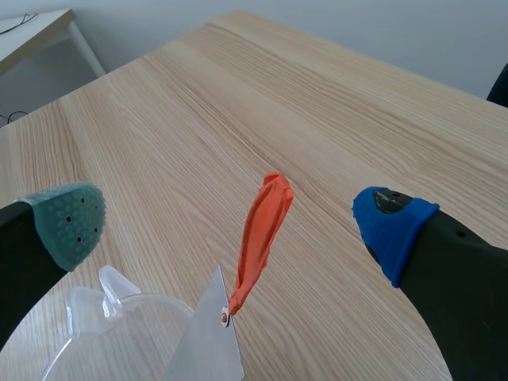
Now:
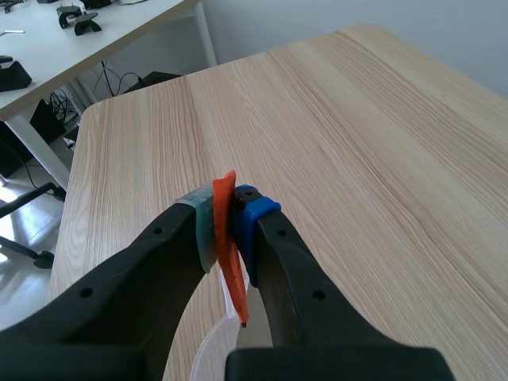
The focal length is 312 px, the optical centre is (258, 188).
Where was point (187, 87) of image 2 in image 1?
[61, 110]
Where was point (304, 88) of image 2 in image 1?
[180, 84]
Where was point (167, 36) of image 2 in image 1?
[48, 64]
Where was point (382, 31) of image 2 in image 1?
[250, 14]
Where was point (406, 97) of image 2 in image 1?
[275, 70]
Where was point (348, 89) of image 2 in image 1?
[222, 75]
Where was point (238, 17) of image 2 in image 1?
[118, 29]
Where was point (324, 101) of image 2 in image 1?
[200, 93]
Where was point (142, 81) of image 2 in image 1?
hidden
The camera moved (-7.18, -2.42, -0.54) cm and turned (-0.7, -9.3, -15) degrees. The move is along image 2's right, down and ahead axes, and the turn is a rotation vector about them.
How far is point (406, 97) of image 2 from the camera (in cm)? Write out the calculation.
Same point in image 1: (275, 70)
Lens distortion: small
Without the rotation = (275, 70) rotated by (0.7, 9.3, 15) degrees = (358, 77)
Shift in x = 358 - 406 = -48 px
Pixels from centre = 358 - 258 = 100 px
Depth = (focal length × move right - pixels from centre × move ahead) / shift = (312 × (-7.18) - 100 × (-0.54)) / (-48) = (-2240.16 - (-54)) / (-48) = -2186.16 / (-48) = 45.5 cm
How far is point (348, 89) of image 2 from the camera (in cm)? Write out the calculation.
Same point in image 1: (222, 75)
Lens distortion: small
Without the rotation = (222, 75) rotated by (0.7, 9.3, 15) degrees = (303, 72)
Shift in x = 303 - 348 = -45 px
Pixels from centre = 303 - 258 = 45 px
Depth = (focal length × move right - pixels from centre × move ahead) / shift = (312 × (-7.18) - 45 × (-0.54)) / (-45) = (-2240.16 - (-24.3)) / (-45) = -2215.86 / (-45) = 49.2 cm
